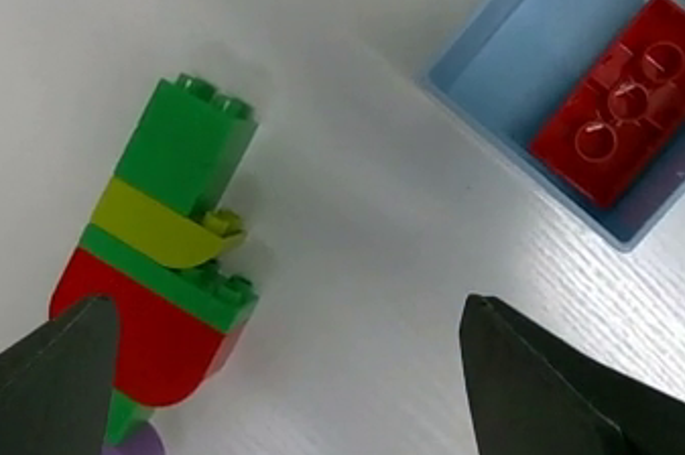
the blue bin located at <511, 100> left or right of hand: right
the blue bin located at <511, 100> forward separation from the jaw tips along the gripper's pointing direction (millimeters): 128
